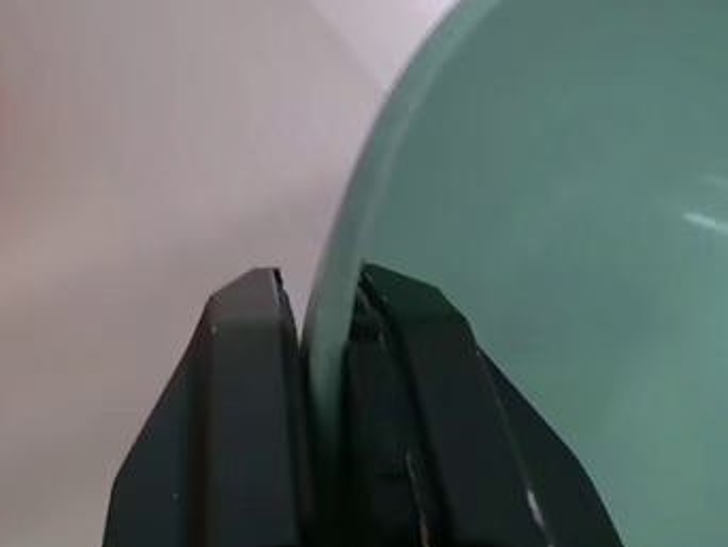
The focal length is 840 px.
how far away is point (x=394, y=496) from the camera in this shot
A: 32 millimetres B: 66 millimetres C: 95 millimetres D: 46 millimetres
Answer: B
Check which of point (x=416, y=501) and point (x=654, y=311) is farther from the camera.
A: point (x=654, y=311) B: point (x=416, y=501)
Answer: A
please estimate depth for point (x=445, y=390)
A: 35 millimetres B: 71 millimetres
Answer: B
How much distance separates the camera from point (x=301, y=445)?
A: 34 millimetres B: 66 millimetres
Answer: B
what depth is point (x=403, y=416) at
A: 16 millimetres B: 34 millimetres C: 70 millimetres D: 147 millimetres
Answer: C
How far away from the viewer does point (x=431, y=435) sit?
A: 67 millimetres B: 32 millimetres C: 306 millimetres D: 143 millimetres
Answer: A
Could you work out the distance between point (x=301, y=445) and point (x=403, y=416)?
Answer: 9 millimetres.
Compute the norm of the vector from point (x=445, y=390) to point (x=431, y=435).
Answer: 5 millimetres.
